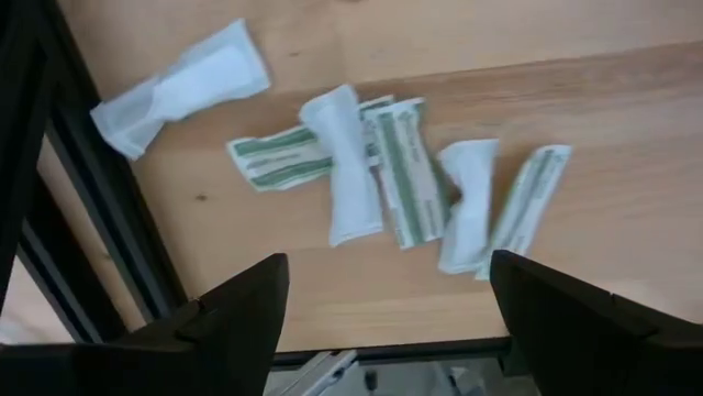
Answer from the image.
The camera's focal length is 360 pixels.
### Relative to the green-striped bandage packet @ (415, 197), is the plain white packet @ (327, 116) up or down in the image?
up

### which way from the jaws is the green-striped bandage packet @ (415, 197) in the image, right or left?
right

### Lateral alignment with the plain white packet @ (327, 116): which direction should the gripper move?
left

